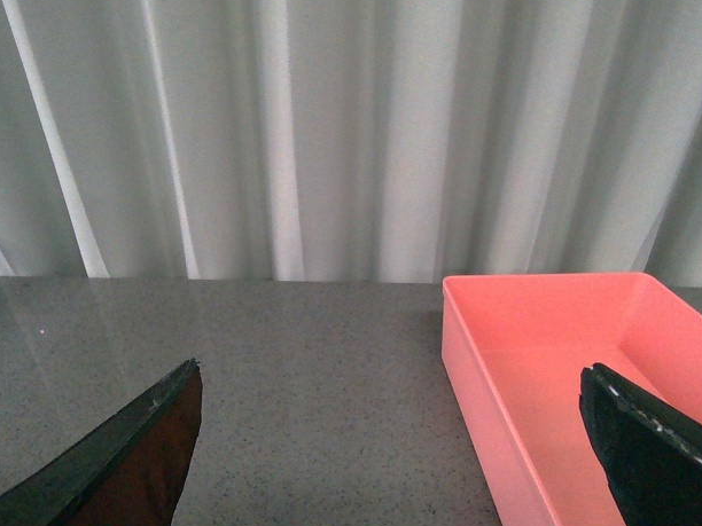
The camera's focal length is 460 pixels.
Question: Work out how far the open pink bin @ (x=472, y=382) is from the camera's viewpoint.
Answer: 41.6 centimeters.

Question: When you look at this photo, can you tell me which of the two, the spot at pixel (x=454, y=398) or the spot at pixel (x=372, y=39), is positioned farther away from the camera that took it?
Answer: The spot at pixel (x=372, y=39).

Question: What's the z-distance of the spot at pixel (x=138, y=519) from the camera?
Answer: 7.4 centimeters.

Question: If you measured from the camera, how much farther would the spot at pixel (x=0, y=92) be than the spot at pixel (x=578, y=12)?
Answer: 8.1 centimeters.

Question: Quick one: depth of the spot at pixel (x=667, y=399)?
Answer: 48.6 centimeters.

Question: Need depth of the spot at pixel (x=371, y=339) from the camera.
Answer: 57.5 centimeters.

